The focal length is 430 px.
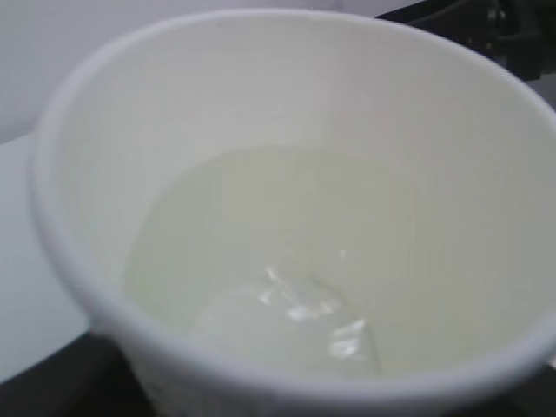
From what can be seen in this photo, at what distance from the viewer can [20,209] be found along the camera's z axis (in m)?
0.312

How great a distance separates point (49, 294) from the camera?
0.828ft

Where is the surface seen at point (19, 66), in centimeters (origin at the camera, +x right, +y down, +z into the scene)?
(-23.3, -11.6, 38.9)

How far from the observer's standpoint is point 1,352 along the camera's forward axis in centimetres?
22.1

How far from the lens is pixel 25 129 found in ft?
1.374

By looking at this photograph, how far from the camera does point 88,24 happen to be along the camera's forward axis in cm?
42.9

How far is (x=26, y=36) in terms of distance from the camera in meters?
0.384

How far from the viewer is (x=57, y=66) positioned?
1.379 ft

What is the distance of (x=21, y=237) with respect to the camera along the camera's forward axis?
289 mm

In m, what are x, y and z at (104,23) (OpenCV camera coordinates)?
(-0.179, -0.176, 0.445)

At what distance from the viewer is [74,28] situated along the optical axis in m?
0.419

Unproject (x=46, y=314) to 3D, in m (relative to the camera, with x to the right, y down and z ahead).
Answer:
(-0.129, 0.067, 0.241)
